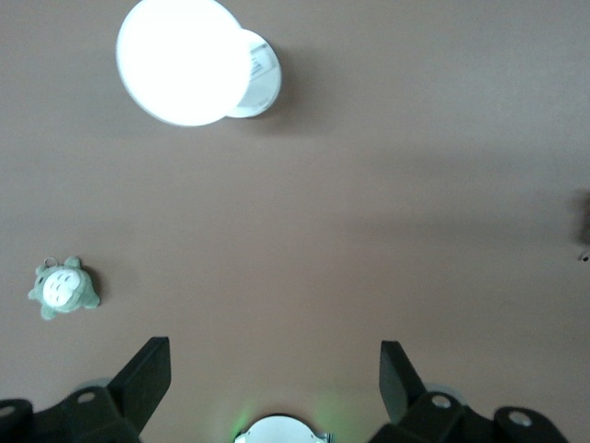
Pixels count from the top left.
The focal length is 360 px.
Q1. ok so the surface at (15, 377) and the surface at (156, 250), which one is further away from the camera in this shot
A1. the surface at (15, 377)

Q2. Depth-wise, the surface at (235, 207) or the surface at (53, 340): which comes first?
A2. the surface at (235, 207)

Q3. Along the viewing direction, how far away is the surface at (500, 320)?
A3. 62.7 cm

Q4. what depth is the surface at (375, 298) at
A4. 62.6 cm

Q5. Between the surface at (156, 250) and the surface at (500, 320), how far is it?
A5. 61.7 cm

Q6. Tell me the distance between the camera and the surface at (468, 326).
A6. 63.3 cm

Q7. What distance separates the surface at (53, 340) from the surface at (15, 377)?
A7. 13.5 cm

